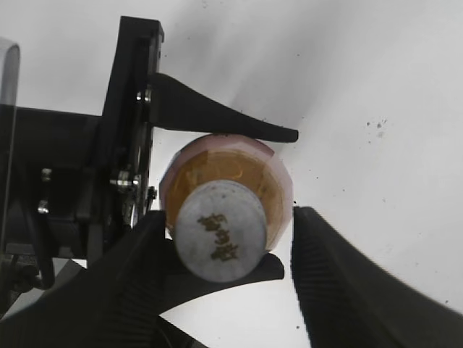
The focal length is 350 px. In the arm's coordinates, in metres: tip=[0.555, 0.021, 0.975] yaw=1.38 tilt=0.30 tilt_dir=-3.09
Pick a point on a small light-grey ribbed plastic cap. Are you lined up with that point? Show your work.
Small light-grey ribbed plastic cap: pixel (221, 229)
Where the gripper would land: (229, 235)
Offset right in the image ≈ -0.001 m
Offset up in the image ≈ 0.007 m
Image right, in the arm's axes = (cos(yaw), sin(yaw)) = (cos(1.38), sin(1.38)) = (0.190, 0.982)
Image up, in the arm's axes = (-sin(yaw), cos(yaw)) = (-0.982, 0.190)
Move = offset right × image right + offset up × image up = -0.001 × (0.190, 0.982) + 0.007 × (-0.982, 0.190) = (-0.007, 0.000) m
New position = tip + move = (0.555, 0.021) + (-0.007, 0.000) = (0.548, 0.021) m
Length of the move = √((-0.007)² + 0.000²) = 0.007 m
Lined up (within 0.02 m)? 0.007 < 0.02, so yes
